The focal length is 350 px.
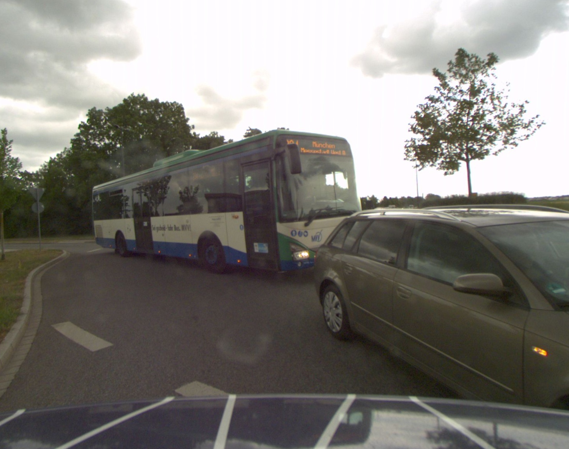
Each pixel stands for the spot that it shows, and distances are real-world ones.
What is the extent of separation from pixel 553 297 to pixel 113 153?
1730 inches

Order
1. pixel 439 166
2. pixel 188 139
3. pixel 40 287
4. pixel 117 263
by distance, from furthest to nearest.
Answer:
pixel 188 139 → pixel 439 166 → pixel 117 263 → pixel 40 287

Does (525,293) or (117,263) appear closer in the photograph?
(525,293)

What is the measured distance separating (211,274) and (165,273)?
1823mm

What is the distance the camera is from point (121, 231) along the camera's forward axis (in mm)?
12178

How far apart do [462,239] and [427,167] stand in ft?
58.5

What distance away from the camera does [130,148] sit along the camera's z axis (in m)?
41.4

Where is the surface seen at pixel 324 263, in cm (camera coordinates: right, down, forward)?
(44, 47, 436)

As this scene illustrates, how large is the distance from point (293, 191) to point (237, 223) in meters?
1.97

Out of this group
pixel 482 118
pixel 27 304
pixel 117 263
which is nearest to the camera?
pixel 27 304

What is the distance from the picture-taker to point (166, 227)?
31.4 feet

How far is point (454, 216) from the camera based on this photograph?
48.2ft

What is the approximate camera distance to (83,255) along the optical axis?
1524 cm

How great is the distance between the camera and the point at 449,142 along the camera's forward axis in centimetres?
1771

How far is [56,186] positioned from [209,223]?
2209 inches

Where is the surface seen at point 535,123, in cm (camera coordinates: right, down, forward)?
(1040, -430, 1665)

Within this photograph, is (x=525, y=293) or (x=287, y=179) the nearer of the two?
(x=525, y=293)

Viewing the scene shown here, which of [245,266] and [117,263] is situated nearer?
[245,266]

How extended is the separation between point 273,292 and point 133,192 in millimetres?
6785

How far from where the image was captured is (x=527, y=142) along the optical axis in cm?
1741

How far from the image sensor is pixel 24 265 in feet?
37.9

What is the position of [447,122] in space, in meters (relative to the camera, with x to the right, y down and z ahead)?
(7.96, -5.12, 19.03)

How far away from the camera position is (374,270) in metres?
3.98
